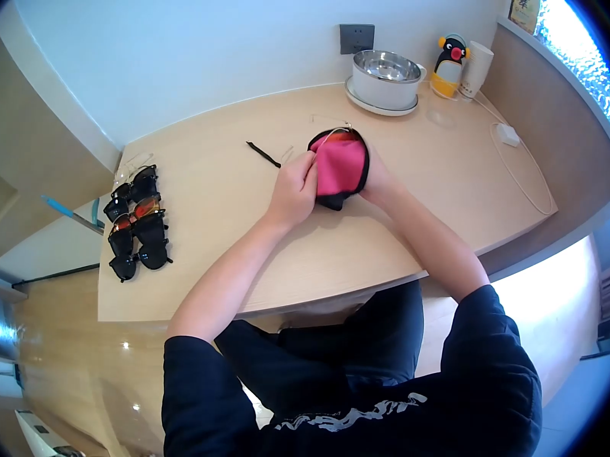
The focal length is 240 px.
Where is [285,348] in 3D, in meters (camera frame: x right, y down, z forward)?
(-0.050, 0.343, 0.610)

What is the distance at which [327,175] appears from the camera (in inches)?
11.98

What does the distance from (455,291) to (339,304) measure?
0.77m

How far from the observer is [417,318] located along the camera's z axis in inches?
21.96

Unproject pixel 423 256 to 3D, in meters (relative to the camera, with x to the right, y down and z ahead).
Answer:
(0.180, 0.041, 0.319)

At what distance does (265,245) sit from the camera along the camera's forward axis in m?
0.32

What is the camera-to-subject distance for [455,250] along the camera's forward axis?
0.29 m

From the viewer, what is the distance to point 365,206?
37.5 cm

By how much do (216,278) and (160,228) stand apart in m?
0.17

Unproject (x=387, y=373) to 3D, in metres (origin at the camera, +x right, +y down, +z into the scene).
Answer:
(0.209, 0.349, 0.466)

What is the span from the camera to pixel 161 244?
0.35 m

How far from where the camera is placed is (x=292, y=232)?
1.192 ft

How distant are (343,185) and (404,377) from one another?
1.607ft

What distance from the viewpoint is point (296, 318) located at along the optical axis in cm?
97.6

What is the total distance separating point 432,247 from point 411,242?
0.119 ft

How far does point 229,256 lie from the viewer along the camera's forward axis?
1.013ft
